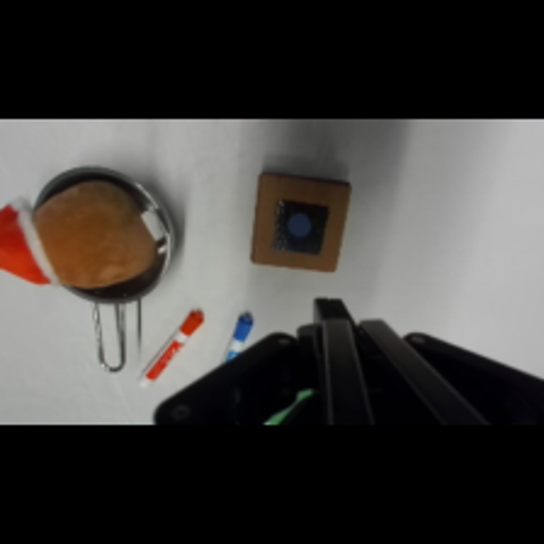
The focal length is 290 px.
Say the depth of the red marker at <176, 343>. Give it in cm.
35.7 centimeters
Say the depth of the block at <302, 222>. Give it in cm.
28.5 centimeters
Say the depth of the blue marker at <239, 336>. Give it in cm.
34.8 centimeters
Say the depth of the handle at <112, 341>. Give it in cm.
37.0 centimeters
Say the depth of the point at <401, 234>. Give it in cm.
32.5 centimeters
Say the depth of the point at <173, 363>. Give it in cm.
37.7 centimeters
